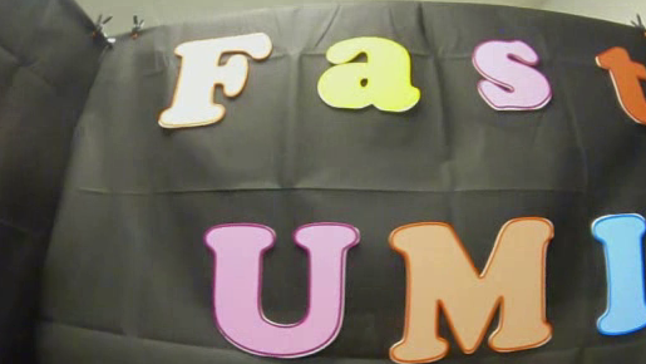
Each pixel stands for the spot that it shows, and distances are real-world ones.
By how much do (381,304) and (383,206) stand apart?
0.205 meters

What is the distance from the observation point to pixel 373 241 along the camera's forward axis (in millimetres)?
717

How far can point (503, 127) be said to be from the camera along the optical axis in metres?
0.772

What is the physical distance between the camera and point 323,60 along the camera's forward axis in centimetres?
90.3

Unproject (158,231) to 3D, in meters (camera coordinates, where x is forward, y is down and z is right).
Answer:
(0.777, 0.115, -0.344)

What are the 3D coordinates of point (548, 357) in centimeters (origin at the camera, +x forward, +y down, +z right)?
(59.5, 35.2, 44.1)

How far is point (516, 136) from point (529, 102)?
0.362 ft

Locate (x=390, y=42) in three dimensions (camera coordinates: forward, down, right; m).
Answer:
(0.894, -0.381, 0.169)

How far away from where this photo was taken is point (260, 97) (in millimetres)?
890

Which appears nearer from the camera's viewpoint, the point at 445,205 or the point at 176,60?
the point at 445,205

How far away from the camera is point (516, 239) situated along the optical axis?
0.682m

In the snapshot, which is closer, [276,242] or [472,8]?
[276,242]

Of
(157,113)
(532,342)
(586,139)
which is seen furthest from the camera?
(157,113)

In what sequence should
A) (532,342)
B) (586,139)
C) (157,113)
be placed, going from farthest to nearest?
(157,113), (586,139), (532,342)

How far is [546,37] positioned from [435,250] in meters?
0.706

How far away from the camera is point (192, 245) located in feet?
2.480

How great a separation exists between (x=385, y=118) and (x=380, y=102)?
0.046 metres

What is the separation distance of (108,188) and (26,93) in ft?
1.078

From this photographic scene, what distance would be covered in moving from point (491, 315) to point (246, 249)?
485 mm

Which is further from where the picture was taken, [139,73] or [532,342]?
[139,73]

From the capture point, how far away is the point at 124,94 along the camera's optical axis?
957mm

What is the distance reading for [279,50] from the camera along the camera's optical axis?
0.942 m

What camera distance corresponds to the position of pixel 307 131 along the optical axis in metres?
0.832
